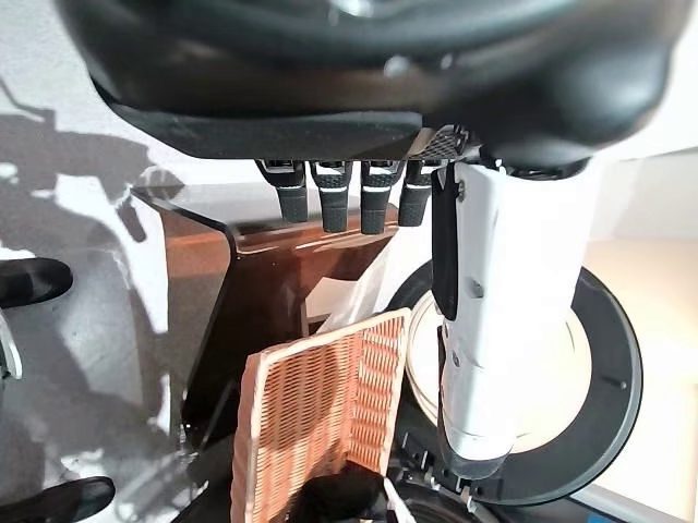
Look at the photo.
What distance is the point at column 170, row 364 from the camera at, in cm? 66.4
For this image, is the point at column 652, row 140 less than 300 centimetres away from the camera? Yes
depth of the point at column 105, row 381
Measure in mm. 593
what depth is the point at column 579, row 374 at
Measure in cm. 49.2
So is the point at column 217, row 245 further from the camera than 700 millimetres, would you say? No
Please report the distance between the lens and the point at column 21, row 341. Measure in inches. 20.1
